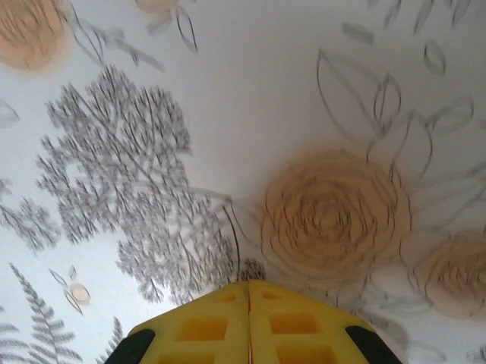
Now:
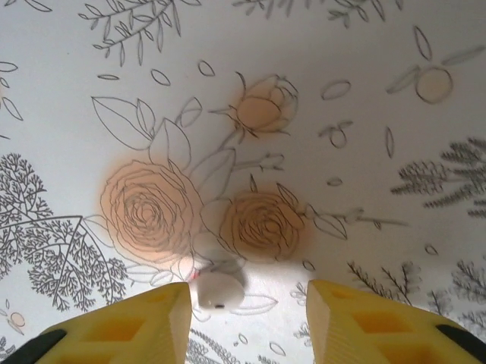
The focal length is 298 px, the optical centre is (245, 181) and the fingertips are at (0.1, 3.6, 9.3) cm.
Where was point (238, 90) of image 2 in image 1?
out of view
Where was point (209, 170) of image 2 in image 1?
[443, 194]
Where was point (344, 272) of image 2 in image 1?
out of view
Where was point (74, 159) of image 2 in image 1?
[254, 125]
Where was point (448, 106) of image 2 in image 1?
out of view
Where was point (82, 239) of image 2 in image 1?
[218, 226]
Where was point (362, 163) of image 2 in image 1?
out of view
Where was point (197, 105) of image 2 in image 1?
[467, 110]
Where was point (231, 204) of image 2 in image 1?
[448, 240]
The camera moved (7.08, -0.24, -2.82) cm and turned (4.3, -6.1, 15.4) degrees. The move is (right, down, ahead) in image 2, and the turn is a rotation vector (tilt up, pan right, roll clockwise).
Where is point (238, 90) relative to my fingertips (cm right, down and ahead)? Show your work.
In image 1: out of view, so can't triangulate
Estimated depth ≈ 9.1 cm
Right of the camera = (x − centre x) × depth ÷ focal length = (238 − 245) × 9.1 ÷ 298 = -0.2 cm
Down from the camera = (y − centre y) × depth ÷ focal length = (90 − 181) × 9.1 ÷ 298 = -2.8 cm
From the fingertips = (right, down, depth) − fingertips = (-0.2, -2.8, 9.1) − (0.1, 3.6, 9.3) = (-0.3, -6.4, -0.2) cm
If I closed now, would that point be between the fingertips? no
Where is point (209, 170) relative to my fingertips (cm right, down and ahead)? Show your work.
In image 1: (443, 194)
Lens distortion: small
Corrected for the turn = (443, 194) rotated by (-4.3, 6.1, -15.4) degrees = (491, 156)
Shift in x = 491 − 209 = 282 px
Pixels from centre = 491 − 245 = 246 px
Depth = (focal length × move right − pixels from centre × move ahead) ÷ shift = (298 × 7.08 − 246 × (-2.82)) ÷ 282 = (2109.84 − (-693.72)) ÷ 282 = 2803.56 ÷ 282 = 9.9 cm
Right of the camera = (x − centre x) × depth ÷ focal length = (209 − 245) × 9.9 ÷ 298 = -1.2 cm
Down from the camera = (y − centre y) × depth ÷ focal length = (170 − 181) × 9.9 ÷ 298 = -0.4 cm
From the fingertips = (right, down, depth) − fingertips = (-1.2, -0.4, 9.9) − (0.1, 3.6, 9.3) = (-1.3, -4.0, 0.6) cm
If I closed now, would that point be between the fingertips? no
